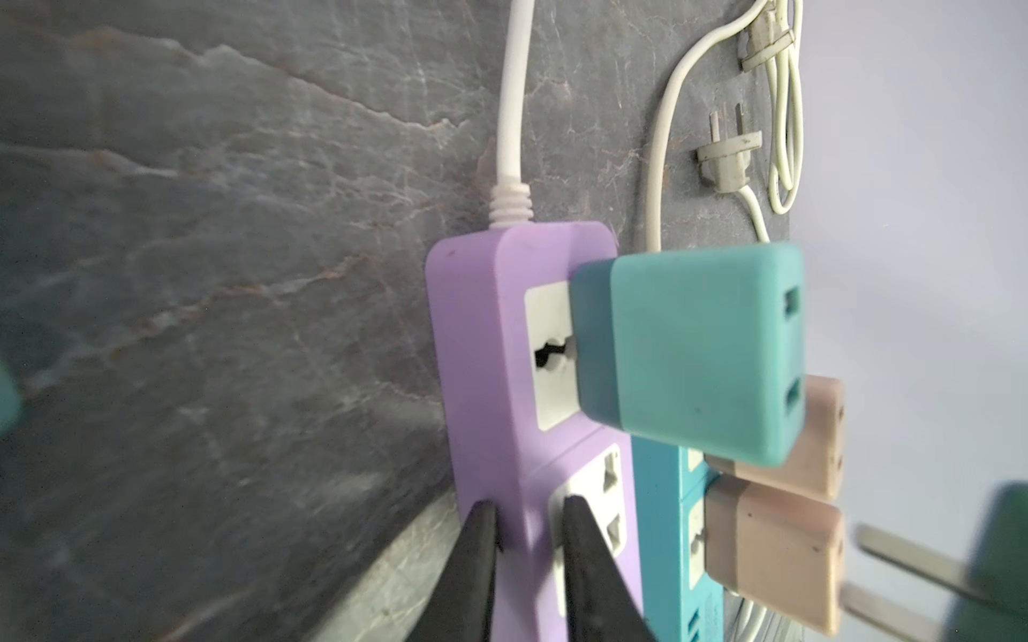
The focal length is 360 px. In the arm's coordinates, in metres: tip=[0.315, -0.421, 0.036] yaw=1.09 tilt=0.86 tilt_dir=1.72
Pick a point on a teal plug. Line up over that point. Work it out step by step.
Teal plug: pixel (687, 322)
Spot straight below the gripper: (517, 524)
Error right in the image ≈ 0.010 m
Error up in the image ≈ 0.049 m
Image right, in the arm's axes = (cos(yaw), sin(yaw)) = (cos(1.09), sin(1.09)) = (0.462, 0.887)
Image up, in the arm's axes = (-sin(yaw), cos(yaw)) = (-0.887, 0.462)
Move = error right × image right + error up × image up = 0.010 × (0.462, 0.887) + 0.049 × (-0.887, 0.462) = (-0.039, 0.032) m
Target = tip + move = (0.315, -0.421) + (-0.039, 0.032) = (0.276, -0.389) m
Distance to move = √((-0.039)² + 0.032²) = 0.050 m
Lined up to begin with (within 0.02 m)? 0.050 ≥ 0.02, so no
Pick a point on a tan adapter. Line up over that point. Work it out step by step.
Tan adapter: pixel (808, 475)
Spot straight below the gripper: (517, 524)
Error right in the image ≈ 0.104 m
Error up in the image ≈ -0.005 m (measured parallel to the ground, though from here the point appears above the landing spot)
Image right, in the arm's axes = (cos(yaw), sin(yaw)) = (cos(1.09), sin(1.09)) = (0.462, 0.887)
Image up, in the arm's axes = (-sin(yaw), cos(yaw)) = (-0.887, 0.462)
Move = error right × image right + error up × image up = 0.104 × (0.462, 0.887) + (-0.005) × (-0.887, 0.462) = (0.052, 0.090) m
Target = tip + move = (0.315, -0.421) + (0.052, 0.090) = (0.367, -0.331) m
Distance to move = √(0.052² + 0.090²) = 0.104 m
Lined up to begin with (within 0.02 m)? 0.104 ≥ 0.02, so no
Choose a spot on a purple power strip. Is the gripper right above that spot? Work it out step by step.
Purple power strip: pixel (515, 462)
Spot straight below the gripper: (517, 524)
Error right in the image ≈ -0.007 m
Error up in the image ≈ 0.019 m
Image right, in the arm's axes = (cos(yaw), sin(yaw)) = (cos(1.09), sin(1.09)) = (0.462, 0.887)
Image up, in the arm's axes = (-sin(yaw), cos(yaw)) = (-0.887, 0.462)
Move = error right × image right + error up × image up = -0.007 × (0.462, 0.887) + 0.019 × (-0.887, 0.462) = (-0.020, 0.003) m
Target = tip + move = (0.315, -0.421) + (-0.020, 0.003) = (0.295, -0.418) m
Distance to move = √((-0.020)² + 0.003²) = 0.02022 m
Lined up (within 0.02 m)? 0.02022 ≥ 0.02, so no
